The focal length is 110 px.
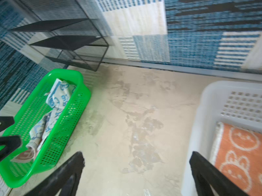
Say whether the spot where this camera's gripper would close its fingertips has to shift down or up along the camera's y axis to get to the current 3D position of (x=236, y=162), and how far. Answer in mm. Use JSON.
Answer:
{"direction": "down", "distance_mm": 72}

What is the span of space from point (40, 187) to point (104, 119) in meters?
0.36

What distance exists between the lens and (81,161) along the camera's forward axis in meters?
0.10

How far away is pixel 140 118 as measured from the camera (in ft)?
1.19

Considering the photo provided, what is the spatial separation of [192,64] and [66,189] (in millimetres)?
437

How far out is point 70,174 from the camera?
0.264 ft

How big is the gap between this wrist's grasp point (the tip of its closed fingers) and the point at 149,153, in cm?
24.1

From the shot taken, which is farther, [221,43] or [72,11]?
[72,11]

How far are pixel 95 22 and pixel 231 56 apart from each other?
1.533ft

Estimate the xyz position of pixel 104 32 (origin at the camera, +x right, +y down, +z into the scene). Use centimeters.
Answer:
(-10.5, -24.9, 45.0)

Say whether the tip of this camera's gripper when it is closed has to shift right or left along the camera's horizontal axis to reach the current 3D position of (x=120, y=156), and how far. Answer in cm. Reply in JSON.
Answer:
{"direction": "left", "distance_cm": 3.5}

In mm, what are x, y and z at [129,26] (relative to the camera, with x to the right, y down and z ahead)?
(-3, -228, 372)

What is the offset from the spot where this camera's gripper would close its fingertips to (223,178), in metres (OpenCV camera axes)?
(0.051, -0.004, -0.032)

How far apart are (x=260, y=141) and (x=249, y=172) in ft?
0.20

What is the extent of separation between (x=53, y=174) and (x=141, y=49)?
0.44 metres

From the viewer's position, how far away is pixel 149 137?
32.8cm

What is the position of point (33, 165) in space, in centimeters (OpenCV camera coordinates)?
(-27.4, 17.8, 32.9)

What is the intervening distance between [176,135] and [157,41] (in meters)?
0.29

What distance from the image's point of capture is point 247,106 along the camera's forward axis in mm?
213

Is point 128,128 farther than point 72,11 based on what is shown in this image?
No

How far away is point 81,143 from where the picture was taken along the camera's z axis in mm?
416

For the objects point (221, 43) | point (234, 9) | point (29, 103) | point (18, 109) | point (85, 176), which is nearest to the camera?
point (234, 9)

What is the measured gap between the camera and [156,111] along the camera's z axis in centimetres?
35.2

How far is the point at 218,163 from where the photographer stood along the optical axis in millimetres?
221

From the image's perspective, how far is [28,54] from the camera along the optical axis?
1.935ft

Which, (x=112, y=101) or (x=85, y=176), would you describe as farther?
(x=112, y=101)

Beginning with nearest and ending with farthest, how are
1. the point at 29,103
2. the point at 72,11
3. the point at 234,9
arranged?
the point at 234,9, the point at 72,11, the point at 29,103
